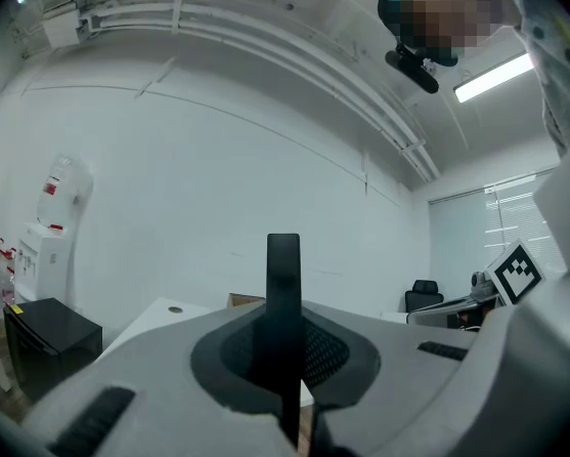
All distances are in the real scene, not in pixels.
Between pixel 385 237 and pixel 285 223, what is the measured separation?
1.421 metres

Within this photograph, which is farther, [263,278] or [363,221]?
[363,221]

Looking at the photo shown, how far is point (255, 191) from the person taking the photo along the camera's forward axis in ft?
3.617

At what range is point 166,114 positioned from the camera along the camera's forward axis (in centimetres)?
84.0

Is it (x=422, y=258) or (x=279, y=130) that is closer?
(x=279, y=130)

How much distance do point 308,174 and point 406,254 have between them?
6.583 feet

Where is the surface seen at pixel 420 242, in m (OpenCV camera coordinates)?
(2.223, 0.238, 2.097)

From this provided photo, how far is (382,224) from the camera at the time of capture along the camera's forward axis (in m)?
1.782

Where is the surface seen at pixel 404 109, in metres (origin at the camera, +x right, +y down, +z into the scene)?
(1.728, -1.684, 1.551)

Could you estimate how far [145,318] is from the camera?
0.395 meters

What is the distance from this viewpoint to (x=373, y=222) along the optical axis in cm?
169.3

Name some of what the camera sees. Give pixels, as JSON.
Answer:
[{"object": "dark bar", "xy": [283, 269]}]

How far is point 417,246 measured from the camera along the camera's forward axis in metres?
2.133

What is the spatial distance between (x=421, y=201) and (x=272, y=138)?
8.796 feet

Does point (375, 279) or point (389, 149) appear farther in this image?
point (389, 149)

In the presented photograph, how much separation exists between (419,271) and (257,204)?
106.16 inches

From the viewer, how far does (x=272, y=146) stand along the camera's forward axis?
1.221 metres

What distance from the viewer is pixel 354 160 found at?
1.728 metres
